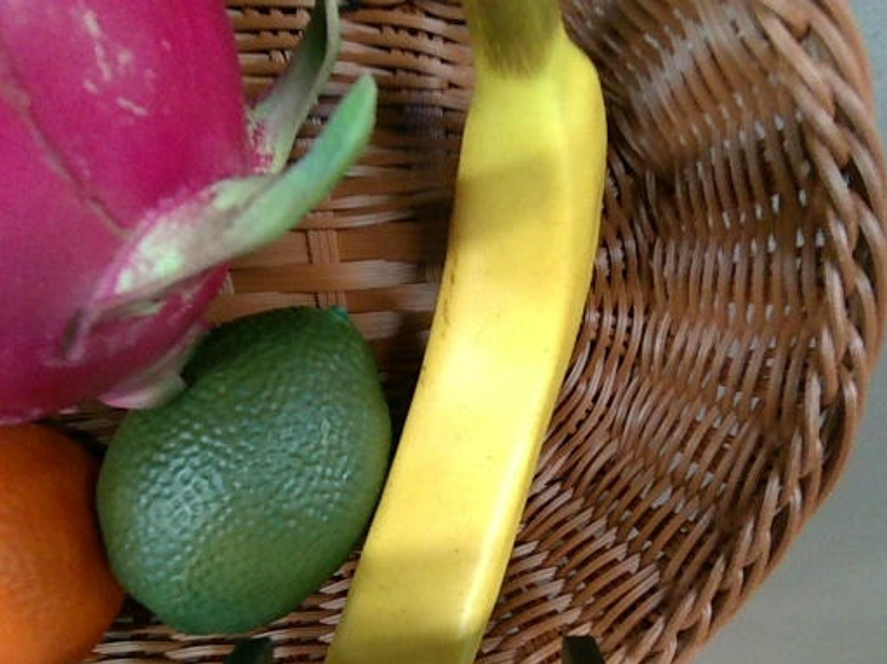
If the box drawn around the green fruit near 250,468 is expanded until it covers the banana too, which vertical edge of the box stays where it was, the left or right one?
left

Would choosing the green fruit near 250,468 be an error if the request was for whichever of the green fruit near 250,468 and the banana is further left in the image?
no

